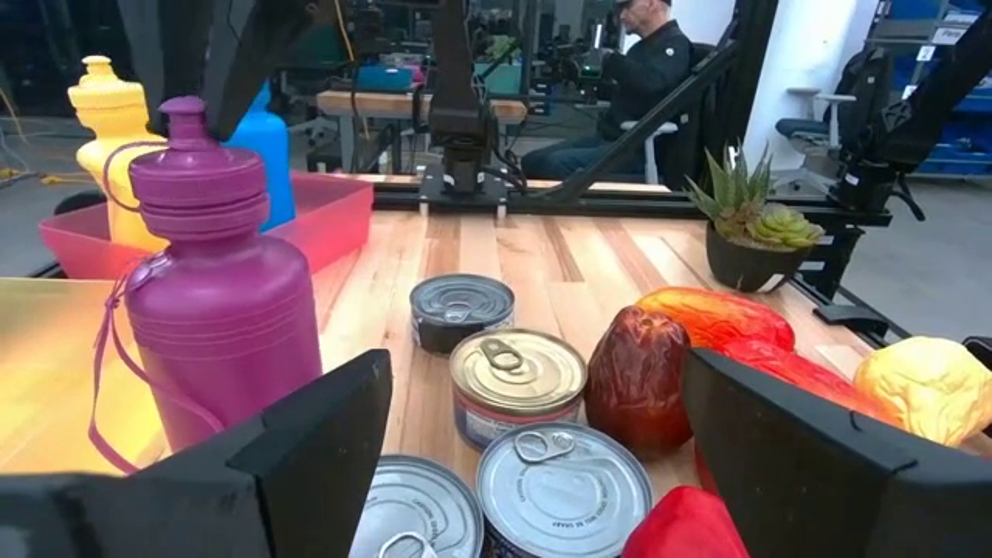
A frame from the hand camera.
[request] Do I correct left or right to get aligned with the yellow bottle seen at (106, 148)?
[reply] left
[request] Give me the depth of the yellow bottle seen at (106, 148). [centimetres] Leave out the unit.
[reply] 37.3
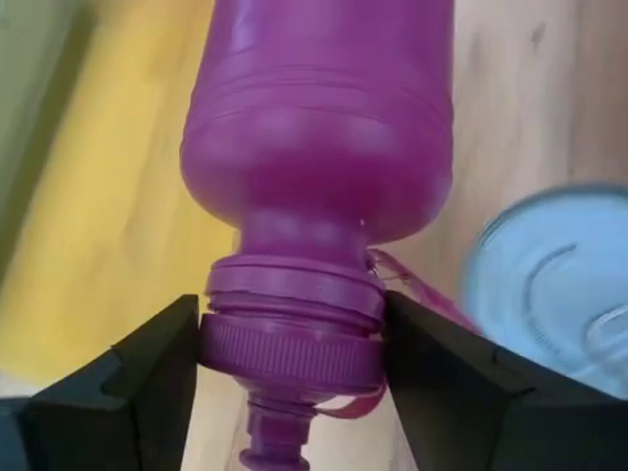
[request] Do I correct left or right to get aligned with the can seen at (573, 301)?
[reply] right
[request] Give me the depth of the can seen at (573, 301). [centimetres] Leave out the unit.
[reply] 14.4
